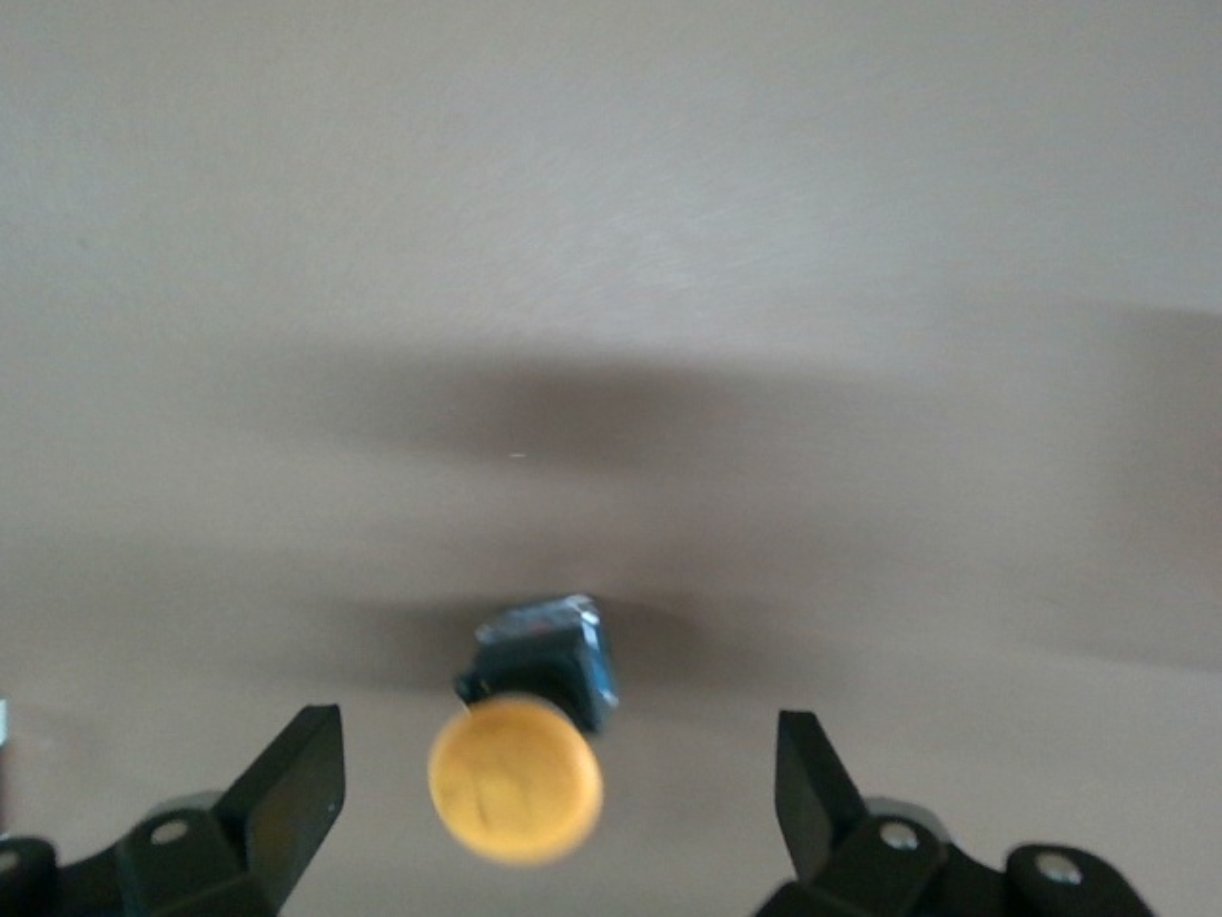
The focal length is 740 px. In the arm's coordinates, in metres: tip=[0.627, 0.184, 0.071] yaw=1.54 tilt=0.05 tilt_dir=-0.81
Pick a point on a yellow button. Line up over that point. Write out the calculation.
Yellow button: pixel (516, 778)
Spot straight below the gripper: (567, 726)
Error right in the picture ≈ -0.012 m
Error up in the picture ≈ -0.010 m
Picture right, in the arm's axes = (cos(yaw), sin(yaw)) = (cos(1.54), sin(1.54)) = (0.031, 1.000)
Picture up, in the arm's axes = (-sin(yaw), cos(yaw)) = (-1.000, 0.031)
Move = error right × picture right + error up × picture up = -0.012 × (0.031, 1.000) + (-0.010) × (-1.000, 0.031) = (0.010, -0.012) m
Goal = tip + move = (0.627, 0.184) + (0.010, -0.012) = (0.637, 0.172) m
Distance to move = √(0.010² + (-0.012)²) = 0.016 m
Lined up to begin with (within 0.02 m)? 0.016 < 0.02, so yes
